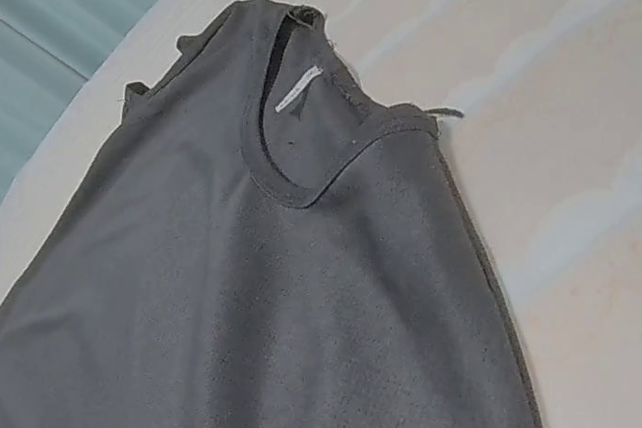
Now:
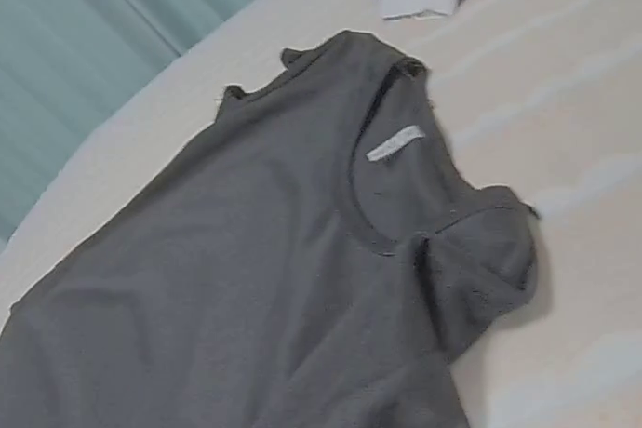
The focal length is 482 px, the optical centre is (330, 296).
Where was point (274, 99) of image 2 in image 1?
[176, 85]
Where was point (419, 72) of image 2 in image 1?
[313, 18]
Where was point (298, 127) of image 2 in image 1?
[204, 105]
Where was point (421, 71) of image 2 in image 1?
[316, 17]
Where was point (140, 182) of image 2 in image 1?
[65, 207]
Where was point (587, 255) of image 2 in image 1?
[517, 134]
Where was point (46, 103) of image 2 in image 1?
out of view
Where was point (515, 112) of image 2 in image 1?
[415, 26]
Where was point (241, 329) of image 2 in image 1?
[177, 315]
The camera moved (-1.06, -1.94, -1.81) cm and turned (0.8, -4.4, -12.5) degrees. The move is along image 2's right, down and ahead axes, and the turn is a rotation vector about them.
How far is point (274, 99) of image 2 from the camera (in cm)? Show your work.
Same point in image 1: (176, 85)
Lens distortion: too large to triangulate
Depth by eye ≈ 41.6 cm
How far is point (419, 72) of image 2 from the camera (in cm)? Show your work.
Same point in image 1: (313, 18)
Lens distortion: too large to triangulate
Depth by eye ≈ 30.7 cm
